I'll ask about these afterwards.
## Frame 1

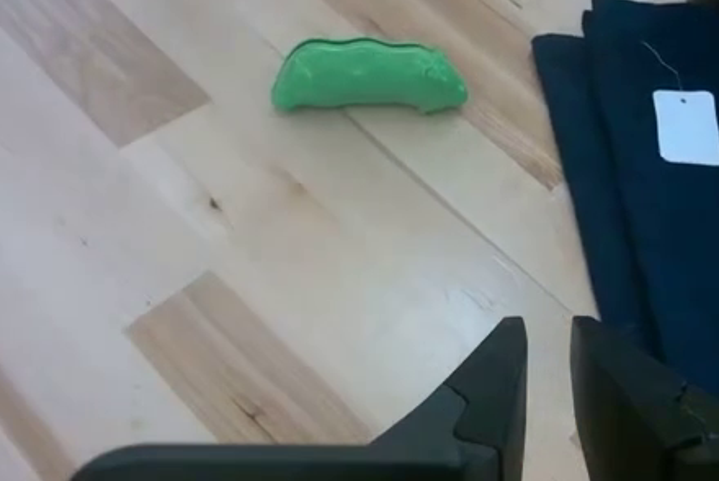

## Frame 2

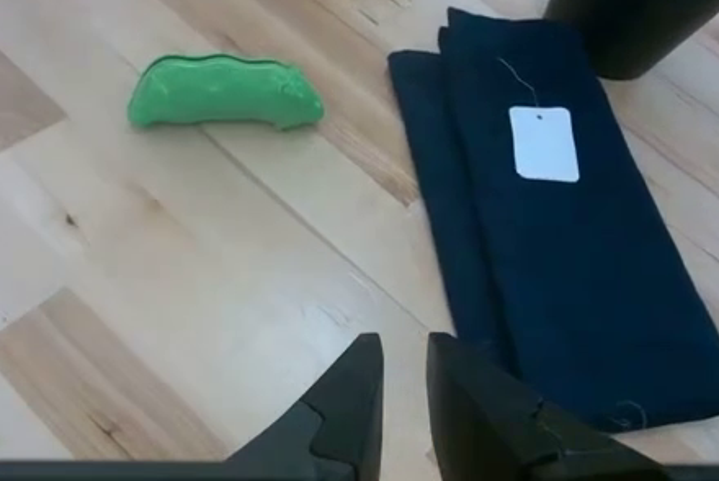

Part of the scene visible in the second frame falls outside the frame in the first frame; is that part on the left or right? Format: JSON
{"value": "right"}
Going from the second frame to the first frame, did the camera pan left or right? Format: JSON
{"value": "left"}
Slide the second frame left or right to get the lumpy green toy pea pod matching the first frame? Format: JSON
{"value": "right"}
